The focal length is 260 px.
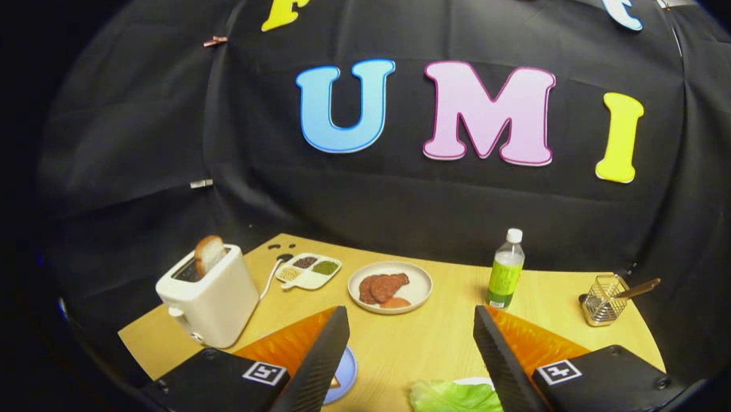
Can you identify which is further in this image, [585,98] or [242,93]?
[242,93]

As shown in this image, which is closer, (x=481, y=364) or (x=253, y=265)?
(x=481, y=364)

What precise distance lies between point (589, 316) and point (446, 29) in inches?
35.38

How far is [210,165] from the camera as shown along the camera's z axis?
39.77 inches

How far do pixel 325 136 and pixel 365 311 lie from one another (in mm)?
580

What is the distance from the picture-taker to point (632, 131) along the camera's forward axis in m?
0.393

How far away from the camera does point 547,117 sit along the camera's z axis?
1.651 ft

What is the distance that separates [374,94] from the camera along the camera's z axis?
2.206 ft

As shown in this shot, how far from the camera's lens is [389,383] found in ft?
1.090

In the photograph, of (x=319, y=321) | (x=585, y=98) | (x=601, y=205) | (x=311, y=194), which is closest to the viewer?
(x=319, y=321)

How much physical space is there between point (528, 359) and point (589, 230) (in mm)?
732

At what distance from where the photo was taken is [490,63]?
519 millimetres

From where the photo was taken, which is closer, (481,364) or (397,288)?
(481,364)

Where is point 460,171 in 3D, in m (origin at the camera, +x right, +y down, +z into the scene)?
(0.247, -0.106, 0.648)

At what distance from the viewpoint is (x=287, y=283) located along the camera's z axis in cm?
62.4

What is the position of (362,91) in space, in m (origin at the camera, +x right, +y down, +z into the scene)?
(-0.022, -0.376, 0.684)

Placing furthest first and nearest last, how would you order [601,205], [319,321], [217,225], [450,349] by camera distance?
1. [217,225]
2. [601,205]
3. [450,349]
4. [319,321]

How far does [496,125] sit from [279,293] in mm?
732

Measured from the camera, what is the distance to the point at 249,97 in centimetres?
87.9

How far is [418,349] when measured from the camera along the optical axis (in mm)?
407

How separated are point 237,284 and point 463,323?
1.555 feet

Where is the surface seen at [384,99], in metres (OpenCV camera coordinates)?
(0.042, -0.339, 0.667)

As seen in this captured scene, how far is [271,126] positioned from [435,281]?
79.7cm
